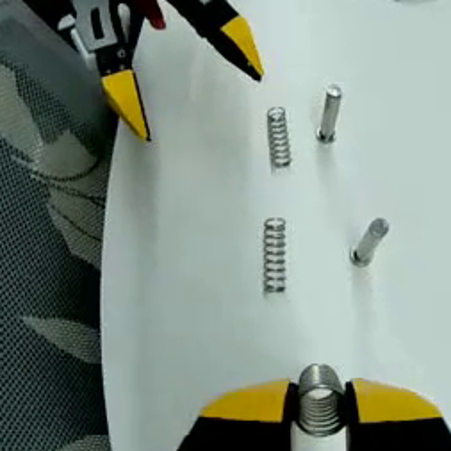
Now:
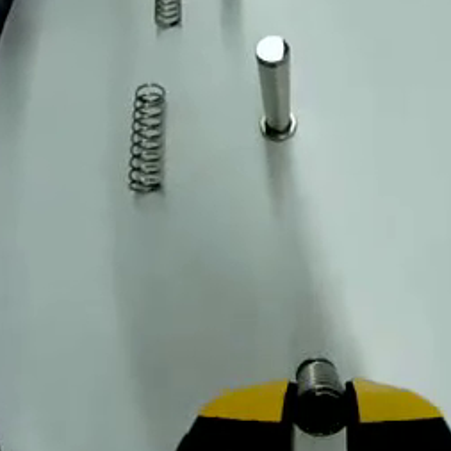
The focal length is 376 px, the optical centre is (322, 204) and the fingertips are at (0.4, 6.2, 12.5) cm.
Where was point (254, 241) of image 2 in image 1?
[346, 338]
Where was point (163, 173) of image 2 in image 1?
[286, 282]
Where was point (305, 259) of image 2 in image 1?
[380, 354]
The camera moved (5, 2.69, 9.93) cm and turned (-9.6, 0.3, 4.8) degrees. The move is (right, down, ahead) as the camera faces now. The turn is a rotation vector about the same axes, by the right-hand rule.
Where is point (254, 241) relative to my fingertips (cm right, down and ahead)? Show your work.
In image 1: (346, 338)
Lens distortion: small
With the camera's turn undone = (346, 338) rotated by (9.6, -0.3, -4.8) degrees = (351, 268)
Disparity in x = 351 - 254 = 97 px
Pixels from centre = 351 - 322 = 29 px
Depth = (focal length × move right - pixels from centre × move ahead) / disparity = (376 × 5 - 29 × 9.93) / 97 = (1880 - 287.97) / 97 = 1592.03 / 97 = 16.4 cm
Right of the camera = (x - centre x) × depth / focal length = (254 - 322) × 16.4 / 376 = -3.0 cm
Down from the camera = (y - centre y) × depth / focal length = (241 - 204) × 16.4 / 376 = 1.6 cm
Offset = (right, down, depth) - fingertips = (-3.0, 1.6, 16.4) - (0.4, 6.2, 12.5) = (-3.4, -4.6, 3.9) cm
Between the fingers? no
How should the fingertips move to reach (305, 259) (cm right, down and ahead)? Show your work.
In image 1: (380, 354)
Lens distortion: too large to triangulate
Estimated depth ≈ 15.7 cm
Right of the camera = (x - centre x) × depth / focal length = (305 - 322) × 15.7 / 376 = -0.7 cm
Down from the camera = (y - centre y) × depth / focal length = (259 - 204) × 15.7 / 376 = 2.3 cm
Offset = (right, down, depth) - fingertips = (-0.7, 2.3, 15.7) - (0.4, 6.2, 12.5) = (-1.1, -3.9, 3.2) cm
Between the fingers? no
